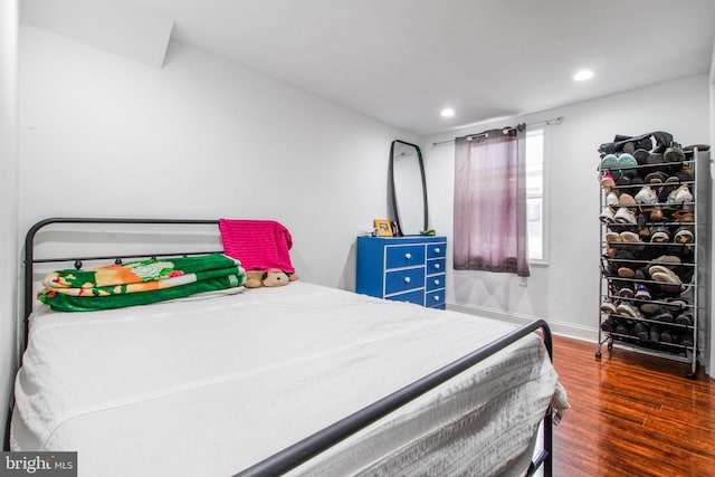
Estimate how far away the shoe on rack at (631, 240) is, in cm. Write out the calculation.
Opposite edges: (620, 241), (642, 241)
Physical size ≈ 17.4 cm
Size in pixels = 642 − 620 = 22 px
Focal length ≈ 330 px
Distance = focal length × physical size ÷ size in pixels = 330 × 17.4 ÷ 22 = 261.0 cm
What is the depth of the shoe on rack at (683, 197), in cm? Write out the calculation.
Opposite edges: (685, 183), (685, 210)
Physical size ≈ 19.3 cm
Size in pixels = 210 − 183 = 27 px
Distance = focal length × physical size ÷ size in pixels = 330 × 19.3 ÷ 27 = 235.9 cm
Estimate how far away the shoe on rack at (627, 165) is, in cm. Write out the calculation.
Opposite edges: (627, 152), (627, 176)
Physical size ≈ 18.8 cm
Size in pixels = 176 − 152 = 24 px
Distance = focal length × physical size ÷ size in pixels = 330 × 18.8 ÷ 24 = 258.5 cm
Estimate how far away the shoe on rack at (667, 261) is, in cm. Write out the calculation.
Opposite edges: (649, 261), (682, 264)
Physical size ≈ 24.8 cm
Size in pixels = √((682 − 649)² + (264 − 261)²) = 33 px
Distance = focal length × physical size ÷ size in pixels = 330 × 24.8 ÷ 33 = 248.0 cm
